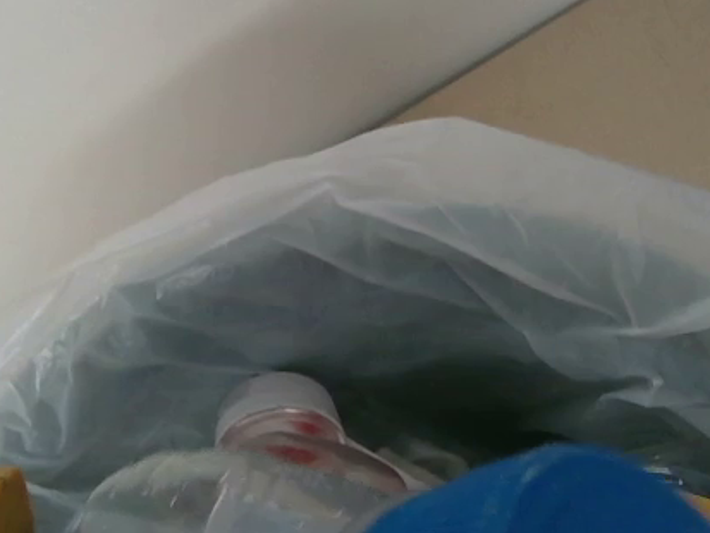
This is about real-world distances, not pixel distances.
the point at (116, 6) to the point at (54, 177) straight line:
134 mm
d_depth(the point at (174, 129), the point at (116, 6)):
89 mm
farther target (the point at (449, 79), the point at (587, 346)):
the point at (449, 79)
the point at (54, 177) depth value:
420 mm
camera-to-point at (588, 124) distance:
426 mm
